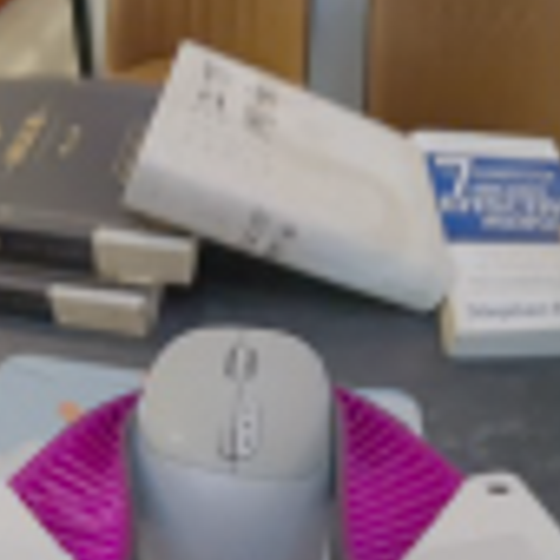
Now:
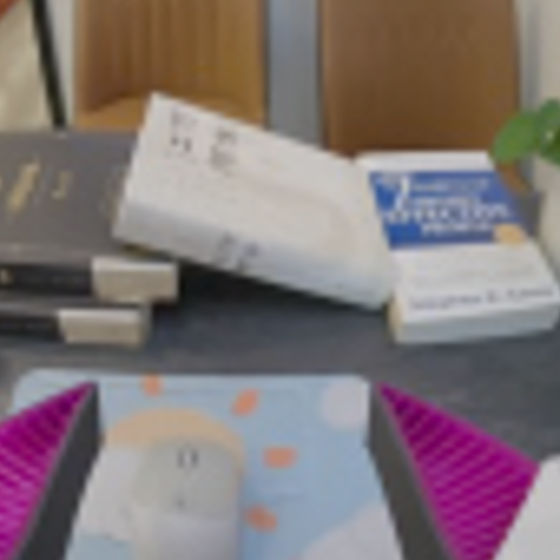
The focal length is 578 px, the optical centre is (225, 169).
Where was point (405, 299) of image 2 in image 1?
[461, 304]
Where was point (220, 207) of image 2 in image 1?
[253, 177]
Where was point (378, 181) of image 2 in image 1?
[436, 162]
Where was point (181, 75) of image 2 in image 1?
[219, 36]
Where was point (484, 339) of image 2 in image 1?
[544, 356]
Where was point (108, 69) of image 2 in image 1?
[142, 26]
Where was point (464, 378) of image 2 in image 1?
[520, 402]
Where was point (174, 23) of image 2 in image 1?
out of view
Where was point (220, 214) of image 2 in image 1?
[253, 185]
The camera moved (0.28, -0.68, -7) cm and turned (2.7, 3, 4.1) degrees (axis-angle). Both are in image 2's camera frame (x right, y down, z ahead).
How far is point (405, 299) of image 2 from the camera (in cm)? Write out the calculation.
Same point in image 1: (461, 304)
Lens distortion: too large to triangulate
Depth ≈ 40.1 cm
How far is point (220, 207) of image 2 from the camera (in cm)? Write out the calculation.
Same point in image 1: (253, 177)
Lens distortion: small
Corrected for the turn = (253, 177) rotated by (-2.7, -3, -4.1) degrees = (224, 203)
Disparity in x = 224 - 220 = 4 px, too small to triangulate
Depth ≈ 40.4 cm
